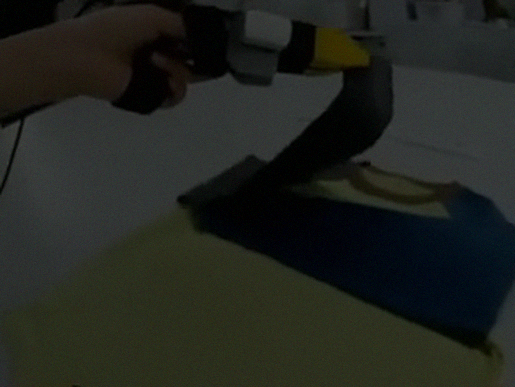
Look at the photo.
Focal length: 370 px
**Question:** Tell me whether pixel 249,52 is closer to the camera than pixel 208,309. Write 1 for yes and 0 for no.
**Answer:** 1

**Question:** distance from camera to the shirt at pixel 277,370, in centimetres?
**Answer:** 22.2 cm.

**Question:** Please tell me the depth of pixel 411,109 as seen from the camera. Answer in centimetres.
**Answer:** 64.3 cm.

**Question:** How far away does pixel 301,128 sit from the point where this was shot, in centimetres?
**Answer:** 61.9 cm.

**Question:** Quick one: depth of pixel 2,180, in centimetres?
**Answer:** 72.1 cm.

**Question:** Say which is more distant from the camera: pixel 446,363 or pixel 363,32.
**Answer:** Pixel 363,32.

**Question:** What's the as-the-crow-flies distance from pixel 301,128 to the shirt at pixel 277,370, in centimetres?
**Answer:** 46.1 cm.

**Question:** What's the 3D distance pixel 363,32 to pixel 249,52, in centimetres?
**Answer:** 273.9 cm.

